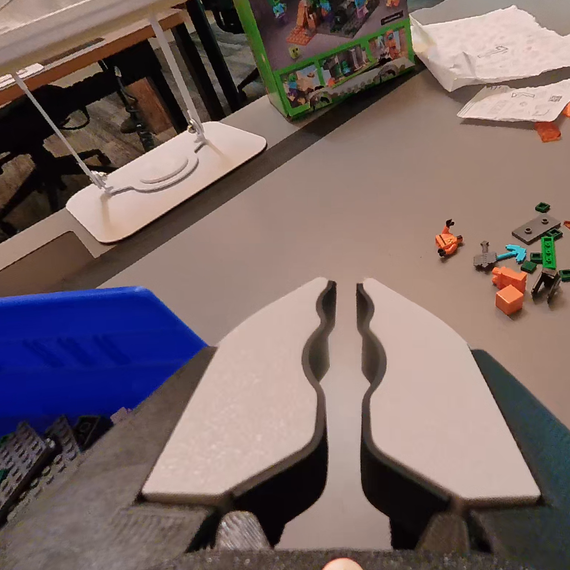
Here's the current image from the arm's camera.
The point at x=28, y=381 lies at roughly 27.9 cm from the camera.
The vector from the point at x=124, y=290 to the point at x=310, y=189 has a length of 25.3 cm.
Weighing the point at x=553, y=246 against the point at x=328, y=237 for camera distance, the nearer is the point at x=553, y=246.
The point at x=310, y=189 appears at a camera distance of 41.3 cm.
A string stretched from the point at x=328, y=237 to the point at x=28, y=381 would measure 23.5 cm.
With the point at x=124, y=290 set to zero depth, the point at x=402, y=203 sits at 14.5 cm.
